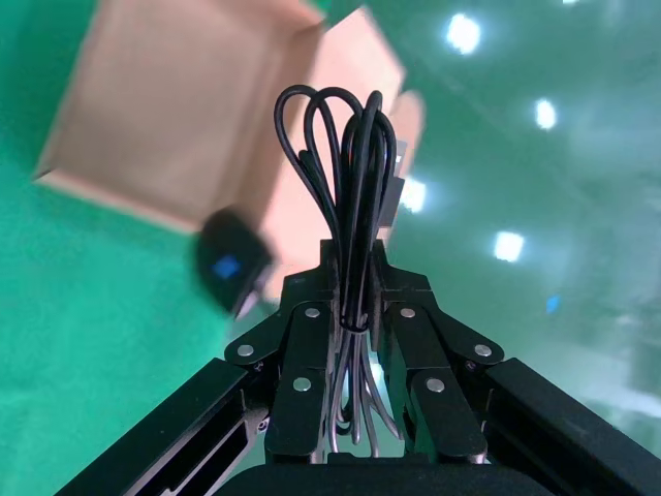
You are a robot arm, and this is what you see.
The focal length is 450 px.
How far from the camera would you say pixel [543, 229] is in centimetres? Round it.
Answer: Roughly 80 cm.
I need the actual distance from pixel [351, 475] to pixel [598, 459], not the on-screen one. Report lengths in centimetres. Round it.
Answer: About 4 cm apart.
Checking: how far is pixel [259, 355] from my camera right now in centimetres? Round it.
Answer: About 10 cm from the camera.
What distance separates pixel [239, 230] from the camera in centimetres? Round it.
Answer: Roughly 42 cm.
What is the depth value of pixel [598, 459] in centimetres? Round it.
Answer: It's 7 cm away.
